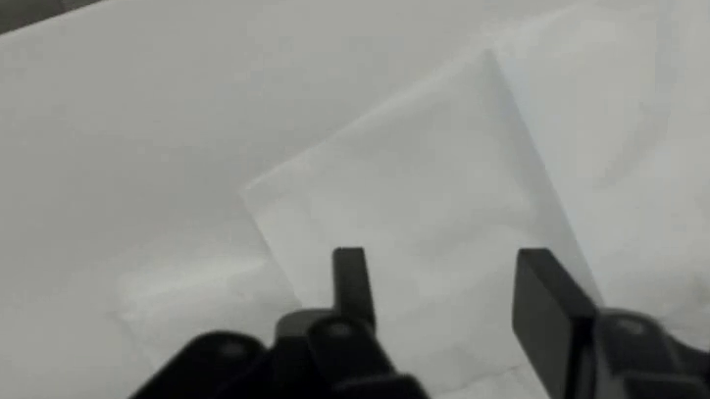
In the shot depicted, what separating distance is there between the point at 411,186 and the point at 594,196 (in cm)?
7.0

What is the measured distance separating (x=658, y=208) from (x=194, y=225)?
186 mm

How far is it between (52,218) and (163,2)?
11.1cm

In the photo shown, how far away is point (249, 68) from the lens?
0.282 m

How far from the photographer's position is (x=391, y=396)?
0.328 ft

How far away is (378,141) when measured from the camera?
0.933 feet

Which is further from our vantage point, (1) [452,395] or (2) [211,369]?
(1) [452,395]

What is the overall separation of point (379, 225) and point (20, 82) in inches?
6.36

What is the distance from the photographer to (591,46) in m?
0.264

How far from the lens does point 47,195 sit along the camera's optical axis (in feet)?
1.019

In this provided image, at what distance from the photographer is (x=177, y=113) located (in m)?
0.291

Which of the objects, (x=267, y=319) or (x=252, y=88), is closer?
(x=252, y=88)

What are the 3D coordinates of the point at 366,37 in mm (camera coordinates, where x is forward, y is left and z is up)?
(272, -4, 61)

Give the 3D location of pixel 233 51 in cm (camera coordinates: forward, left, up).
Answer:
(28.0, 4.8, 5.8)

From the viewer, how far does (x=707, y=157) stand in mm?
271

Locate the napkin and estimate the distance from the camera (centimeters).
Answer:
(703,112), 26.6 centimeters

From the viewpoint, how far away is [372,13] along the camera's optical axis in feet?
0.884

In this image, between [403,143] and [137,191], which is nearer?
[403,143]
